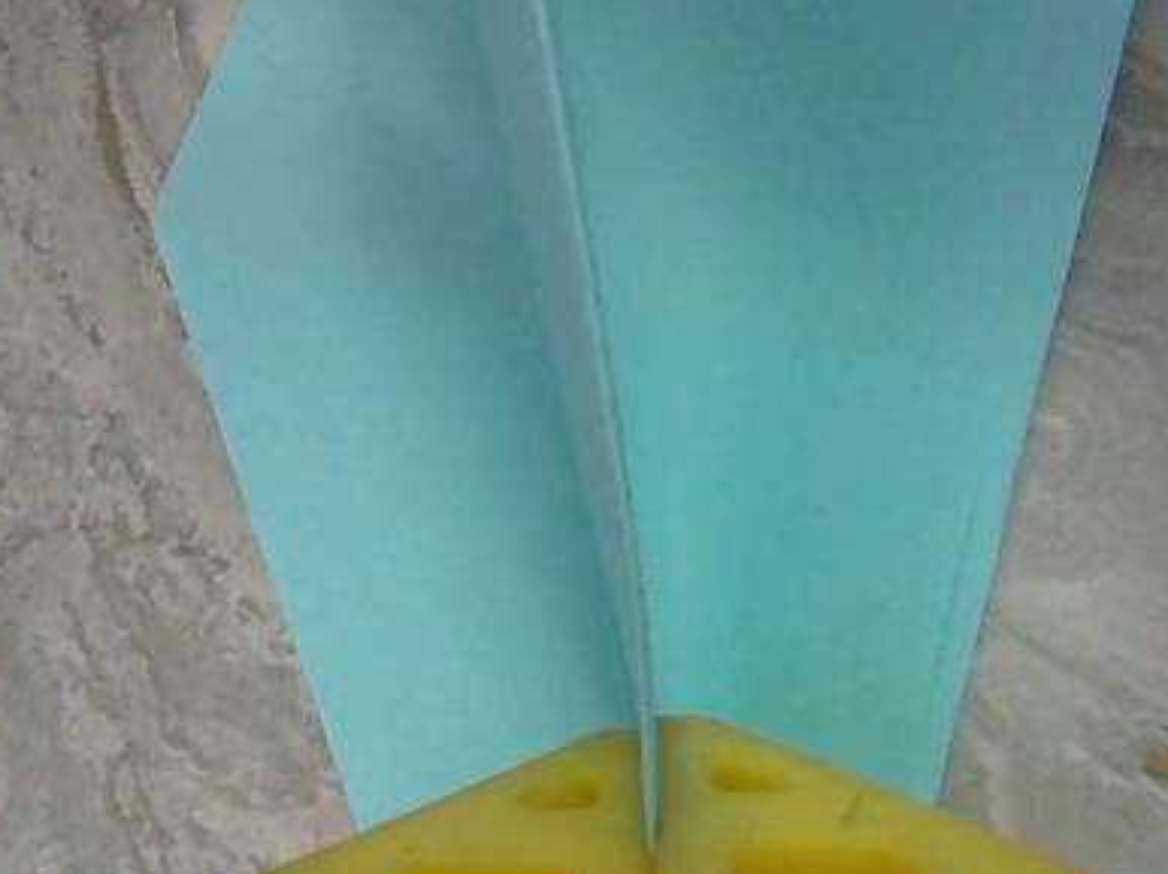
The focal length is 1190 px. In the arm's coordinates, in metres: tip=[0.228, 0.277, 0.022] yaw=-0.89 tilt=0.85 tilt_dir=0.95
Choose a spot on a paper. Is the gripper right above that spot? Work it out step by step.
Paper: pixel (621, 207)
Going straight down, the gripper lands at: (678, 784)
Error right in the picture ≈ -0.003 m
Error up in the picture ≈ 0.053 m
Picture right, in the arm's axes = (cos(yaw), sin(yaw)) = (cos(-0.89), sin(-0.89)) = (0.629, -0.777)
Picture up, in the arm's axes = (-sin(yaw), cos(yaw)) = (0.777, 0.629)
Move = error right · picture right + error up · picture up = -0.003 · (0.629, -0.777) + 0.053 · (0.777, 0.629) = (0.039, 0.036) m
Target = tip + move = (0.228, 0.277) + (0.039, 0.036) = (0.267, 0.313) m
Distance to move = √(0.039² + 0.036²) = 0.053 m
Lined up (within 0.02 m)? 0.053 ≥ 0.02, so no
